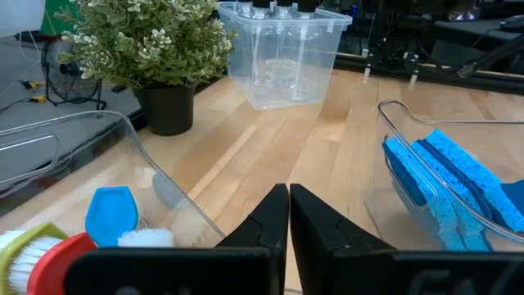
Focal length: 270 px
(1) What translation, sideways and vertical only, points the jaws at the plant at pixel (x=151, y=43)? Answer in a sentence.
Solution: In its own frame, the gripper should go toward the plant at pixel (x=151, y=43) by 0.127 m to the left and 0.066 m up.
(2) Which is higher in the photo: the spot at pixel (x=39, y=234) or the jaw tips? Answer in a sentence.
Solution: The jaw tips are higher in the photo.
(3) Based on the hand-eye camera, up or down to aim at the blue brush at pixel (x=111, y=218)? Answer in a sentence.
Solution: Per the wrist feed, pointing the jaws at the blue brush at pixel (x=111, y=218) needs a move down.
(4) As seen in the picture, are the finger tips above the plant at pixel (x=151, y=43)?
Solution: No.
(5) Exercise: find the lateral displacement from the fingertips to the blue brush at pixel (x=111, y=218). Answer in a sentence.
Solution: The lateral move that lines the hand up with the blue brush at pixel (x=111, y=218) is 0.138 m to the left.
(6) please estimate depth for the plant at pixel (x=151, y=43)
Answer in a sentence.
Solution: In camera coordinates, the plant at pixel (x=151, y=43) has a depth of 0.272 m.
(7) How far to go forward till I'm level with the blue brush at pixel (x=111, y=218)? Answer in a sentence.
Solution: Projected onto the approach axis, the distance from the fingertips to the blue brush at pixel (x=111, y=218) comes to 0.090 m.
